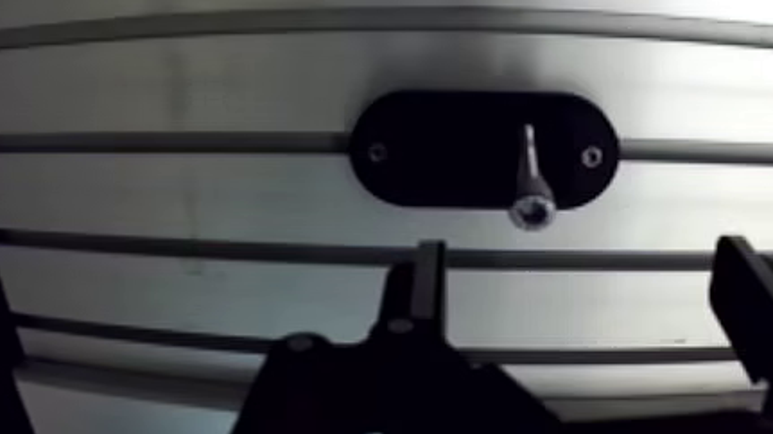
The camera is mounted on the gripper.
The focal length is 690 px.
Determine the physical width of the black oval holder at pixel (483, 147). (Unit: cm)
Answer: 4.5 centimeters, roughly.
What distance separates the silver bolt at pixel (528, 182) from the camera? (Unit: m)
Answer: I'd say 0.227 meters.
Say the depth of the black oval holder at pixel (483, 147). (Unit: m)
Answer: I'd estimate 0.257 meters.
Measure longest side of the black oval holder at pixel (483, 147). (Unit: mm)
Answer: 104 millimeters, roughly.
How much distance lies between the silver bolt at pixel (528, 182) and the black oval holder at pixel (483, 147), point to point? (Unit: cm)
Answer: The distance is about 3.5 centimeters.
